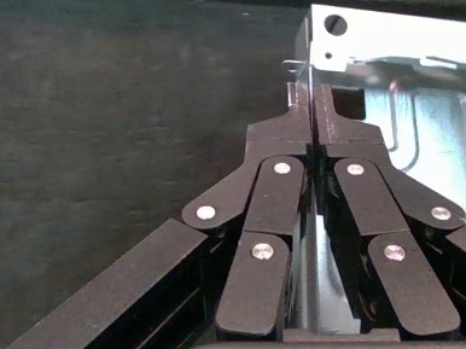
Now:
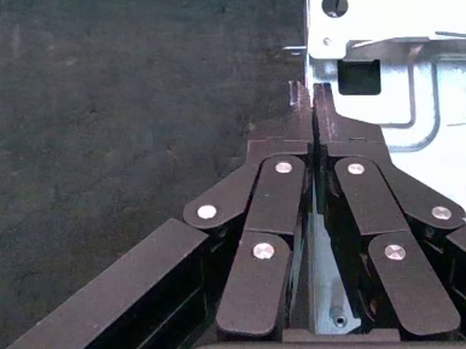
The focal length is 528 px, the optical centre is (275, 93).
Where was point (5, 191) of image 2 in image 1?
[182, 170]
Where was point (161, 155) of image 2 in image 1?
hidden
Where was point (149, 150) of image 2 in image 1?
hidden
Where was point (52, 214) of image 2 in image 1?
hidden
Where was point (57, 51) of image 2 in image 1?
[218, 62]
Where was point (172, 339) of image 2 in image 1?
on the gripper
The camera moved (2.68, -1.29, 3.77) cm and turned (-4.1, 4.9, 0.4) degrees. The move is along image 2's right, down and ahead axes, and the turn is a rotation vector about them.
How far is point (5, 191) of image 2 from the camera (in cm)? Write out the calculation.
Same point in image 1: (182, 170)
Lens distortion: small
Without the rotation = (182, 170) rotated by (4.1, -4.9, -0.4) degrees = (136, 134)
Parallax in x = 136 - 5 = 131 px
Pixels from centre = 136 - 275 = -139 px
Depth = (focal length * move right - pixels from centre * move ahead) / parallax = (528 * 2.68 - (-139) * 3.77) / 131 = (1415.04 - (-524.03)) / 131 = 1939.07 / 131 = 14.8 cm
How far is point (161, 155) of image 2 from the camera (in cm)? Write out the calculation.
Same point in image 1: hidden, so can't triangulate
Estimated depth ≈ 15.7 cm
